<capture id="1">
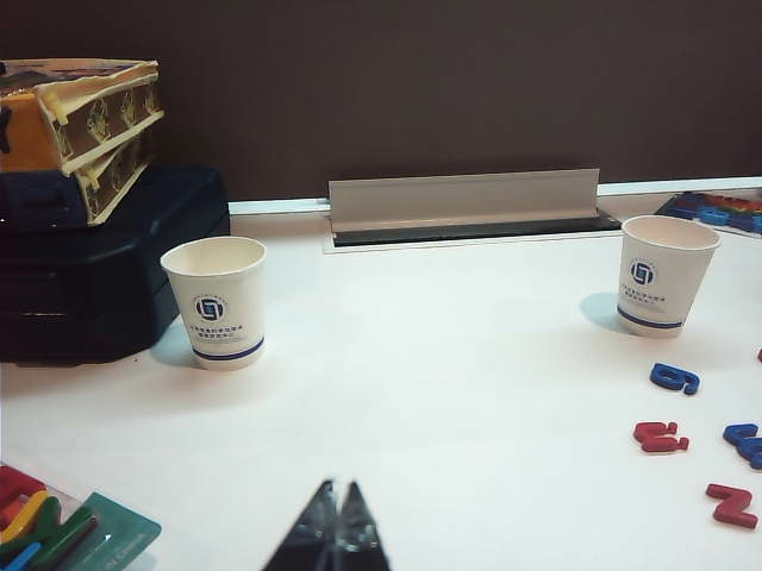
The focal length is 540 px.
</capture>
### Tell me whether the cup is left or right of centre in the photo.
Left

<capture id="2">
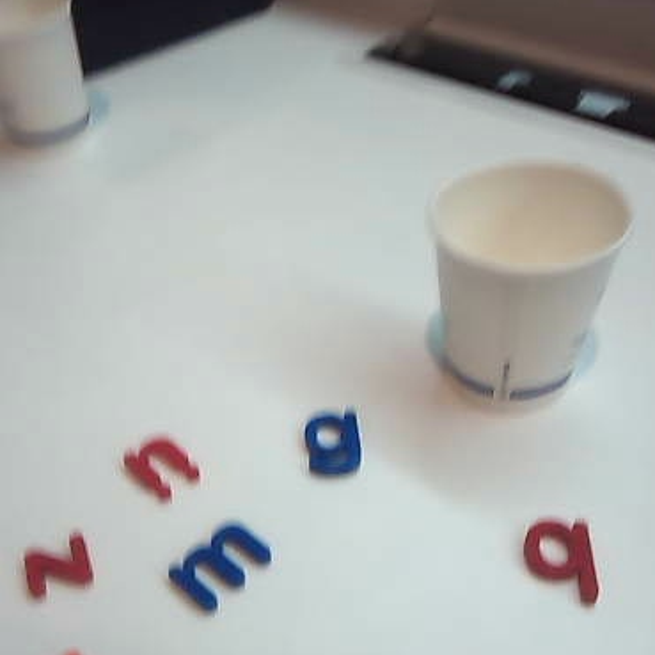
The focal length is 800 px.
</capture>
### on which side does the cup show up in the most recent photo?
Right

